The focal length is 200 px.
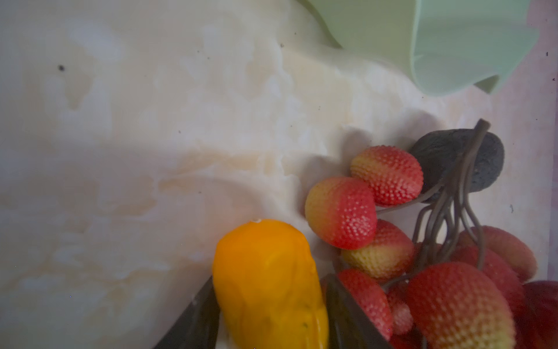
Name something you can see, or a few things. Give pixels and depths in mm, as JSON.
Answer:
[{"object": "yellow fruit", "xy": [269, 287], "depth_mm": 70}]

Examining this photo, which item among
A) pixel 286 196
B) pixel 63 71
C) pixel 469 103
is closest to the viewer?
pixel 63 71

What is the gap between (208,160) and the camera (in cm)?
9.6

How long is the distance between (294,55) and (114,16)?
0.09m

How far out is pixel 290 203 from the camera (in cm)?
11.8

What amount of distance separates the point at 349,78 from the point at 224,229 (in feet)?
0.41

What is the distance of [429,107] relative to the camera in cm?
18.7

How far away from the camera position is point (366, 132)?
147 millimetres

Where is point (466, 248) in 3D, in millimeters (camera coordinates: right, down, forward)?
(113, 41, 114)

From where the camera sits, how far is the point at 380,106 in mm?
154

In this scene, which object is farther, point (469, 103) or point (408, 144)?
point (469, 103)

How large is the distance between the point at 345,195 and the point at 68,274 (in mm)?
119

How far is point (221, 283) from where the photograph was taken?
0.242 ft

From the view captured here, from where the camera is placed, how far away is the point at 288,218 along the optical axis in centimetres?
11.7

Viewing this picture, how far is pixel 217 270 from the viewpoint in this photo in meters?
0.08

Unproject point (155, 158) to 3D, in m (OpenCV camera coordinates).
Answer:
(-0.052, -0.006, 0.086)

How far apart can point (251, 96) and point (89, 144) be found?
73 millimetres

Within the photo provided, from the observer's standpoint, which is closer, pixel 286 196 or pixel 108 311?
pixel 108 311
